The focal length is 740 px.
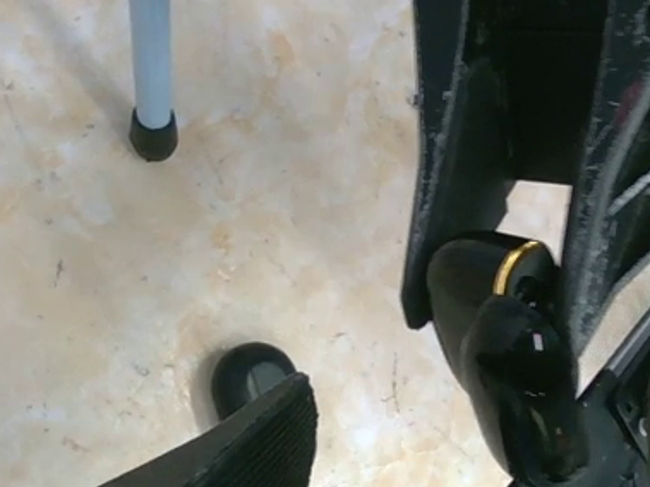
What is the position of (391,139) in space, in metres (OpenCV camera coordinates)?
(0.040, -0.060, 0.439)

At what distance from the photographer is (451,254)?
0.171 meters

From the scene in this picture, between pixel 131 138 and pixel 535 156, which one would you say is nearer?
pixel 535 156

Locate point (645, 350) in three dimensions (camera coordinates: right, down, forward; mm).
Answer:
(236, 79, 513)

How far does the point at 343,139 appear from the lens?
0.421m

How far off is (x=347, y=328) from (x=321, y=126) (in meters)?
0.111

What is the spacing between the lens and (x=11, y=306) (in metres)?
0.317

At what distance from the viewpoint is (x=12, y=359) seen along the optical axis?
12.32 inches

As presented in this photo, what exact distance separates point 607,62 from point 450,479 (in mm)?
294

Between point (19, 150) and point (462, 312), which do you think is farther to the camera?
point (19, 150)

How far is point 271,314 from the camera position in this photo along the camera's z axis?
1.225 feet

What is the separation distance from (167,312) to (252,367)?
0.045 metres

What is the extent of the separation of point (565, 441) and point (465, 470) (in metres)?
0.276

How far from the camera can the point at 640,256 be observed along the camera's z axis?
185mm

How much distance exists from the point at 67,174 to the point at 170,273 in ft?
0.190

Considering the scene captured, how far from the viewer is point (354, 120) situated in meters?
0.428

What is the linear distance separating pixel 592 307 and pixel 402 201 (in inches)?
10.55

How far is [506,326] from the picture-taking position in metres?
0.147

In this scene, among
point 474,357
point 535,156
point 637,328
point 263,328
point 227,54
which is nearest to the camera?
point 474,357

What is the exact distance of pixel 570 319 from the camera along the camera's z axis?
0.522 ft

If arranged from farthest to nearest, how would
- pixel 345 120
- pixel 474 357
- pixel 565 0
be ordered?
pixel 345 120, pixel 565 0, pixel 474 357

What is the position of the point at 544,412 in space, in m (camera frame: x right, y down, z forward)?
(0.045, 0.035, 0.146)

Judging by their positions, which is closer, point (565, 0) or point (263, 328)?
point (565, 0)
